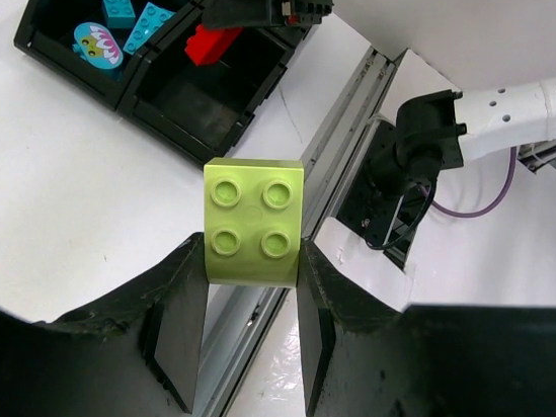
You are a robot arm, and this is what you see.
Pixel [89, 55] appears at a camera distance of 41.0 centimetres.
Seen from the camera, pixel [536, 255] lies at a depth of 65.2 centimetres.
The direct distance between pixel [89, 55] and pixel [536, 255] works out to 70.7 centimetres.
